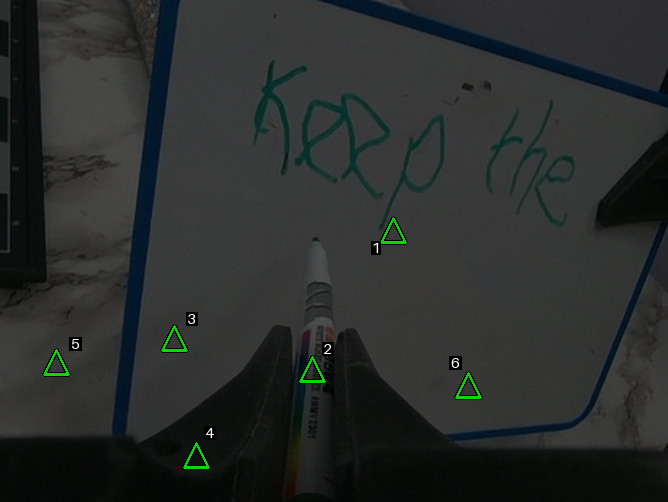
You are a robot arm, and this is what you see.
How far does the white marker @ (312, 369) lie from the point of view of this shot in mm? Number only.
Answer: 126
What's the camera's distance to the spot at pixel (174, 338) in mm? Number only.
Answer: 238
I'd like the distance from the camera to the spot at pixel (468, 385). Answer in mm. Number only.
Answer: 317
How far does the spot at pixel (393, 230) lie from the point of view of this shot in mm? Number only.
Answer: 262
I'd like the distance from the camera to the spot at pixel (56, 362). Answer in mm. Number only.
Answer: 263
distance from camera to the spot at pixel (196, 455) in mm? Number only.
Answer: 72
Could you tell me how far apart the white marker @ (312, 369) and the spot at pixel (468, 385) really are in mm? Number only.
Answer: 214
